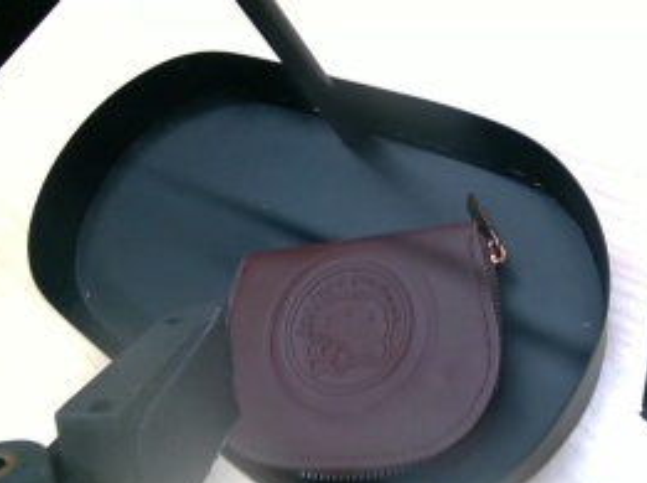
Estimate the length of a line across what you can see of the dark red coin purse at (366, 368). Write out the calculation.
True size ≈ 8.2 cm
Endpoints: (366, 239), (366, 476)
Size in pixels = 476 - 239 = 237 px
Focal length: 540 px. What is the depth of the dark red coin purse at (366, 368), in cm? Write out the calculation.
Depth = focal length * true size / size in pixels = 540 * 8.2 / 237 = 18.7 cm
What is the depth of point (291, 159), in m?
0.269
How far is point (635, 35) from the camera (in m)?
0.231
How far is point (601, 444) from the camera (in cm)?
17.2
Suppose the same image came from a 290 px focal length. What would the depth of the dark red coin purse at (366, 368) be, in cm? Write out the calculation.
Depth = focal length * true size / size in pixels = 290 * 8.2 / 237 = 10.0 cm
